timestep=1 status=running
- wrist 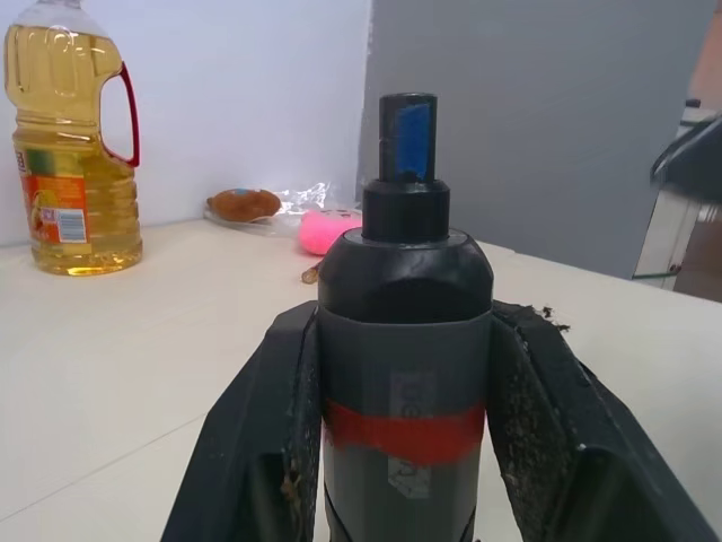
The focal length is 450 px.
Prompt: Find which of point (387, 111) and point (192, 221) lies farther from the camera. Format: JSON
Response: {"answer": "point (192, 221)"}

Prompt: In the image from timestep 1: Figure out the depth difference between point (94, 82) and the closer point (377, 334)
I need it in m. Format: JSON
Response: {"answer_m": 0.311}

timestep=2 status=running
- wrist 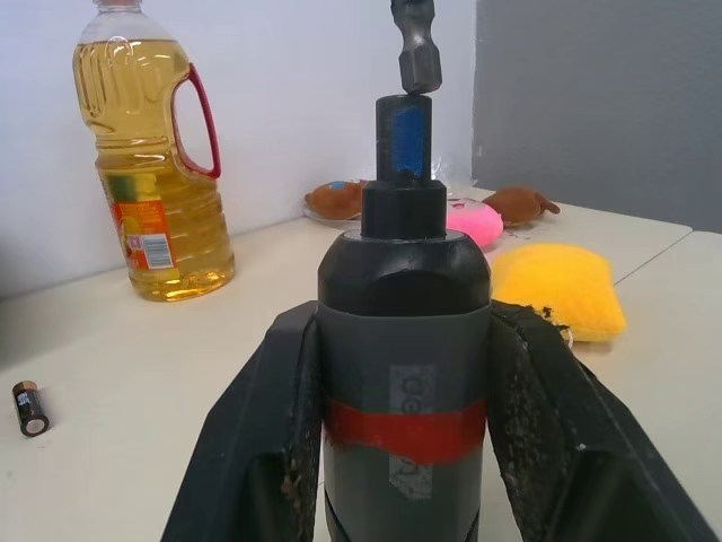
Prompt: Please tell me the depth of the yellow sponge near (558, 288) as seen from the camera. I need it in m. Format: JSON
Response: {"answer_m": 0.288}

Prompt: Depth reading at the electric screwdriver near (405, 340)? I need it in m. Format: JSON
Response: {"answer_m": 0.077}

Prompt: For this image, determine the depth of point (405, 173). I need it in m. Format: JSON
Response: {"answer_m": 0.083}

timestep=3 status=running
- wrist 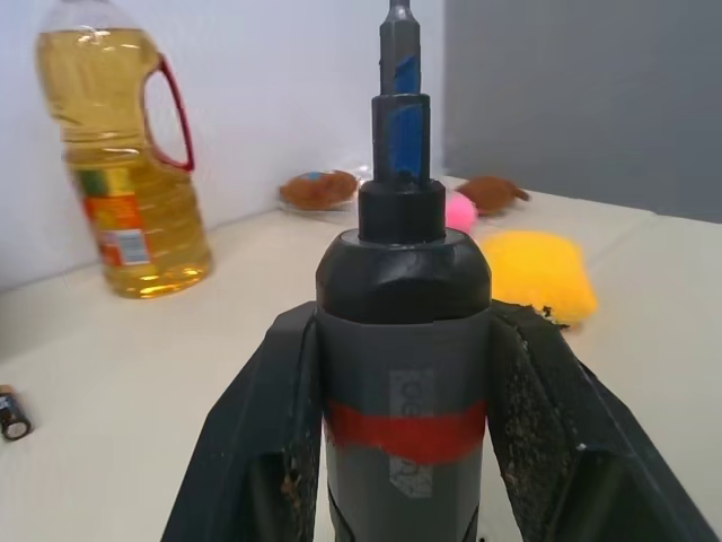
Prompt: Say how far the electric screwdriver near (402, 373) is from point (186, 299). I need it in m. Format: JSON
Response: {"answer_m": 0.346}

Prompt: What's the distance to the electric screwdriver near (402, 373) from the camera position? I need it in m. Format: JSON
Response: {"answer_m": 0.078}

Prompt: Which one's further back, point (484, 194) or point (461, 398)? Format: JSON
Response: {"answer": "point (484, 194)"}

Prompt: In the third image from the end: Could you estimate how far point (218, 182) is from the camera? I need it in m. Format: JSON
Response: {"answer_m": 0.650}

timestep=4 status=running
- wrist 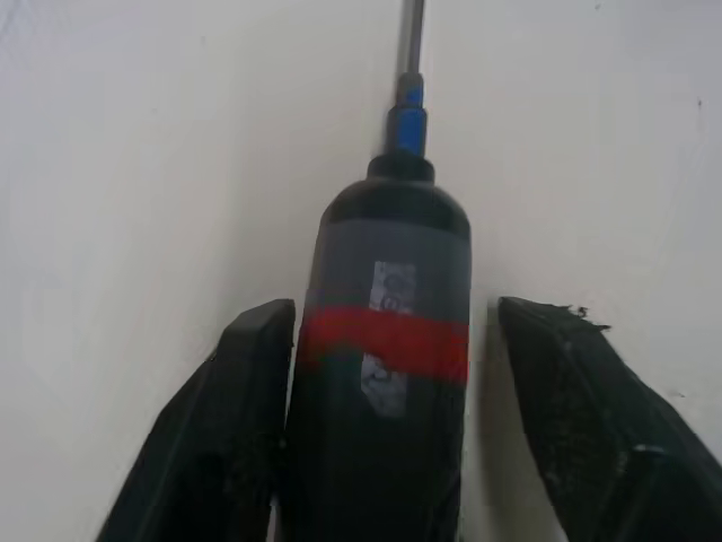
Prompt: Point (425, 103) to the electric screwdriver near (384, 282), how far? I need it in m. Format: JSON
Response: {"answer_m": 0.062}

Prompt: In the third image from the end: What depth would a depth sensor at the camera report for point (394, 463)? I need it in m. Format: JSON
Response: {"answer_m": 0.082}

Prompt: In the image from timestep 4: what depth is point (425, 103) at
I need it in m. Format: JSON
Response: {"answer_m": 0.119}

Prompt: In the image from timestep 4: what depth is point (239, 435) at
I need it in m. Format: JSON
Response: {"answer_m": 0.062}

